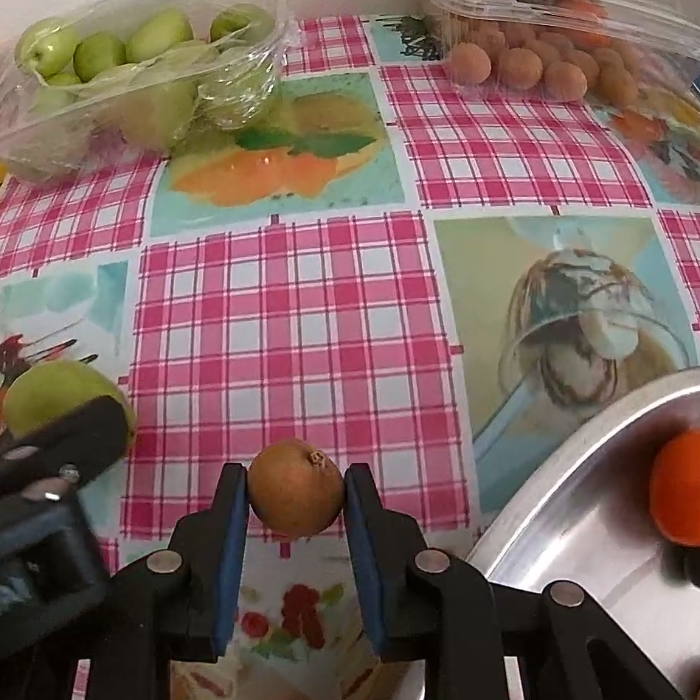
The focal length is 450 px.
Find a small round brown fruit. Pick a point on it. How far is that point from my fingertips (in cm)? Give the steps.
Where the fingertips would meet: at (294, 485), depth ~ 12.9 cm
Small round brown fruit: at (295, 487), depth ~ 10.8 cm
Forward = object depth - fingertip depth = 10.8 - 12.9 = -2.1 cm
Right of the fingertips ~ 0.0 cm
Down from the fingertips ~ -0.5 cm
Total distance = sqrt(forward**2 + right**2 + down**2) = sqrt((-2.1)**2 + 0.0**2 + (-0.5)**2) = 2.2 cm
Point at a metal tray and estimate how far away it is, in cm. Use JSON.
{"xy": [582, 524], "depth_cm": 12.2}
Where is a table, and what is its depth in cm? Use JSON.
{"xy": [293, 312], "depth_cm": 17.2}
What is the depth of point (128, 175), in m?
0.217
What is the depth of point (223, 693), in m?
0.125
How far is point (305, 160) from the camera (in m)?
0.198
